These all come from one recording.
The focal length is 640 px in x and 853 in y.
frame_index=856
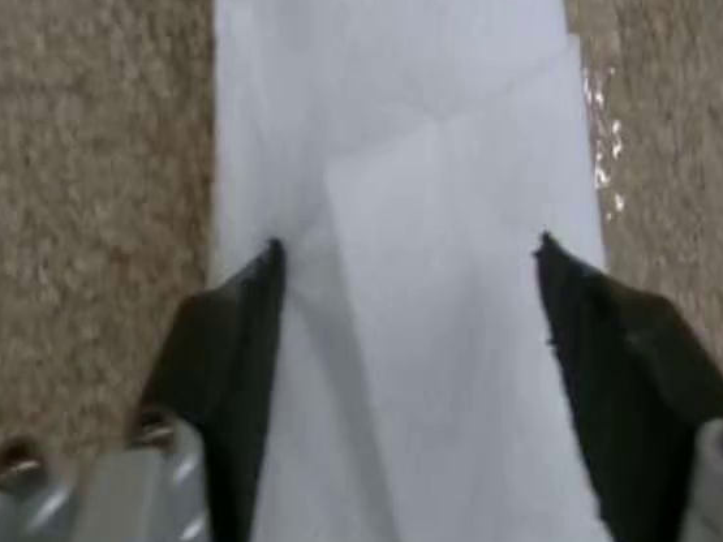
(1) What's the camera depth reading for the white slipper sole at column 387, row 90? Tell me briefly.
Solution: It's roughly 14.6 centimetres from the lens.
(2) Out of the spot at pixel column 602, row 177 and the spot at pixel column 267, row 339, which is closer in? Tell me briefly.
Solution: Should be the spot at pixel column 267, row 339.
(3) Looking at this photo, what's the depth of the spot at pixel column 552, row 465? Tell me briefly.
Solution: Its depth is about 15.2 centimetres.
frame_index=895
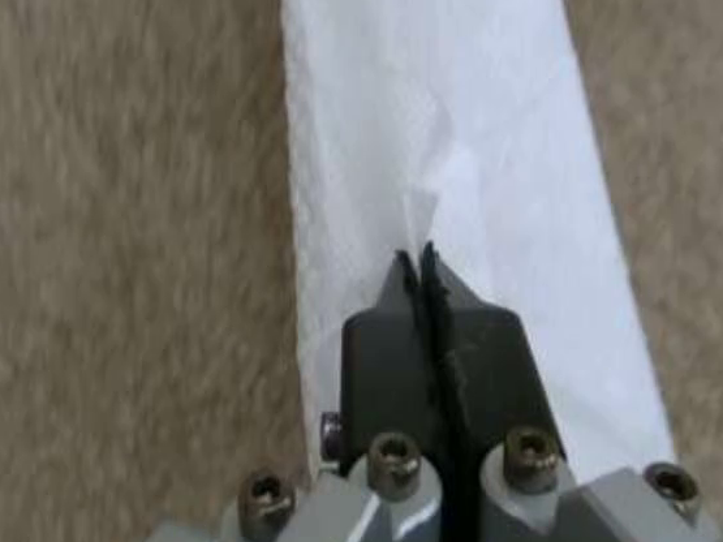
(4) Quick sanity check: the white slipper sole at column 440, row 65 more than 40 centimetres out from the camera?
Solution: no
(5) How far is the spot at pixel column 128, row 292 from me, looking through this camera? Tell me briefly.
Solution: That's 14.7 centimetres.
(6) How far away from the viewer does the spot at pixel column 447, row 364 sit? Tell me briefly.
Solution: Around 11.0 centimetres.
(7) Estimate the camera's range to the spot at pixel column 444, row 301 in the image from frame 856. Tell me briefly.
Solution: Roughly 14.6 centimetres from the viewpoint.
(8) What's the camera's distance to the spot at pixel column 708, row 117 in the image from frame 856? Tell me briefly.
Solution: About 18.5 centimetres.
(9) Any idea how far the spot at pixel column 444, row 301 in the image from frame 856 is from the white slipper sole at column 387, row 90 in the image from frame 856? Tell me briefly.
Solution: Straight line: 3.8 centimetres.
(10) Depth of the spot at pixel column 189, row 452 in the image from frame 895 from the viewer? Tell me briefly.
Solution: Its depth is about 14.5 centimetres.
